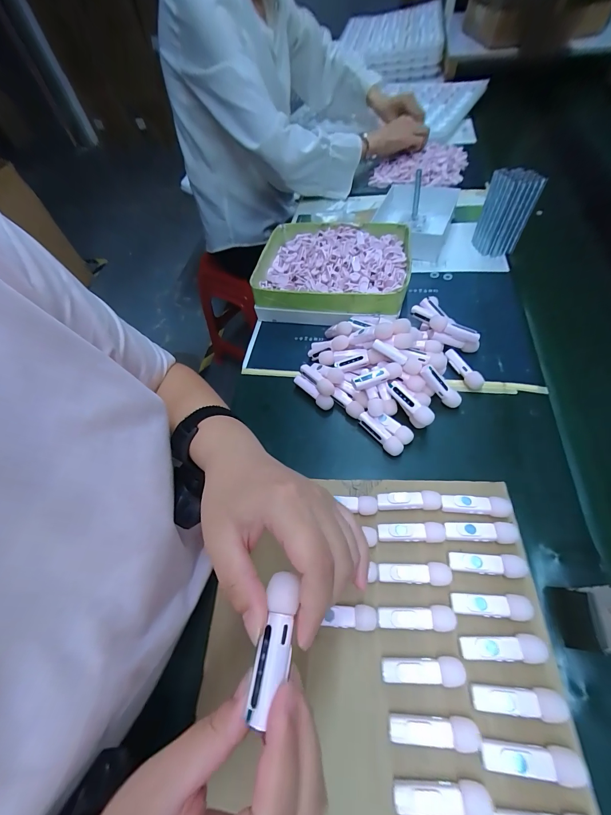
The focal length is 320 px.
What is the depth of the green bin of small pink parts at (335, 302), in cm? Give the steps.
Edges: (252, 273), (410, 273)
True span parallel to the image plane ≈ 25.6 cm
Span in pixels = 410 − 252 = 158 px
Distance = focal length × true span ÷ span in pixels = 320 × 25.6 ÷ 158 = 51.8 cm
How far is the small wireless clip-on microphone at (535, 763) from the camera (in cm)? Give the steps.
Edges: (481, 750), (587, 772)
True span parallel to the image plane ≈ 7.7 cm
Span in pixels = √((587 − 481)² + (772 − 750)²) = 108 px
Distance = focal length × true span ÷ span in pixels = 320 × 7.7 ÷ 108 = 22.8 cm
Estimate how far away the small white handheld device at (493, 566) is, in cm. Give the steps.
Edges: (448, 563), (528, 567)
True span parallel to the image plane ≈ 7.4 cm
Span in pixels = √((528 − 448)² + (567 − 563)²) = 80 px
Distance = focal length × true span ÷ span in pixels = 320 × 7.4 ÷ 80 = 29.6 cm
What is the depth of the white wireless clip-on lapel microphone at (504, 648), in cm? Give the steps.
Edges: (460, 648), (548, 649)
True span parallel to the image plane ≈ 7.2 cm
Span in pixels = √((548 − 460)² + (649 − 648)²) = 88 px
Distance = focal length × true span ÷ span in pixels = 320 × 7.2 ÷ 88 = 26.2 cm
